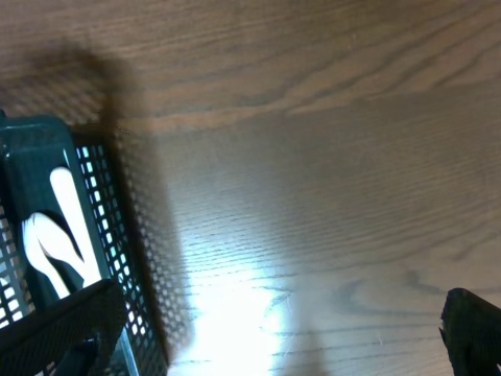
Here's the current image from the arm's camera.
**Question:** fingertips to the white plastic spoon at [39, 261], forward component along the tool axis only?
**Answer:** 19.4 centimeters

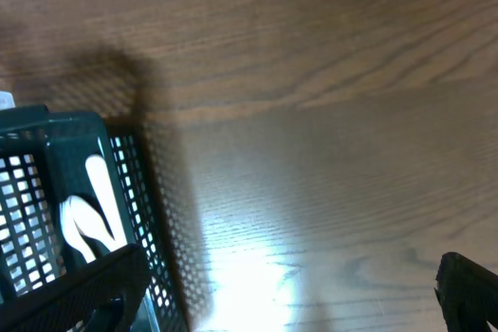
**Question:** fingertips to the white plastic spoon at [87, 218], forward component along the tool axis only?
**Answer:** 19.9 centimeters

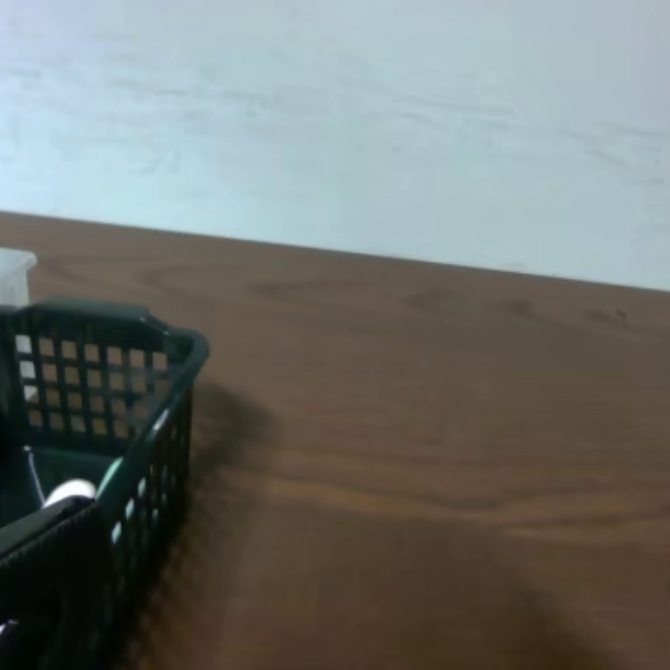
**Question:** fingertips to the black basket at [43, 389], forward component along the tool axis only?
**Answer:** 20.4 centimeters

